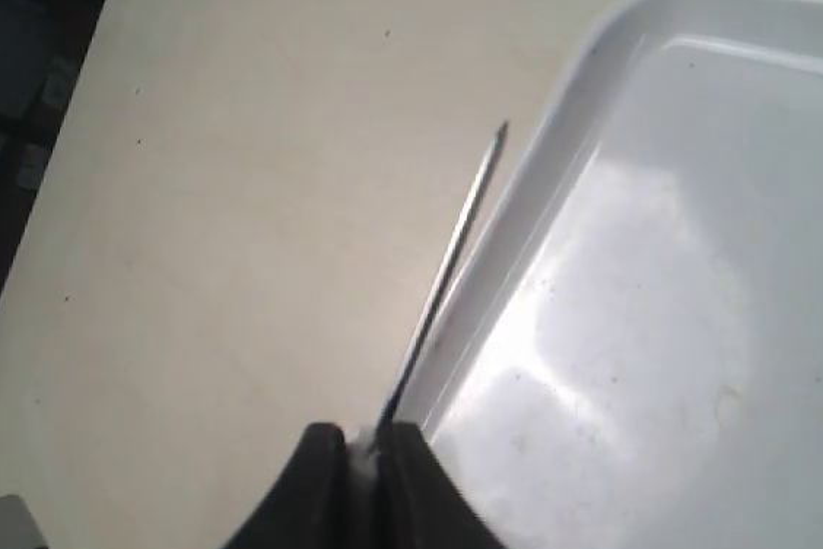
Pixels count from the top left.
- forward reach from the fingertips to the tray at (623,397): 0.073 meters
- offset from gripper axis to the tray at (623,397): 0.072 meters right; 0.027 meters down
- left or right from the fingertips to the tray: right
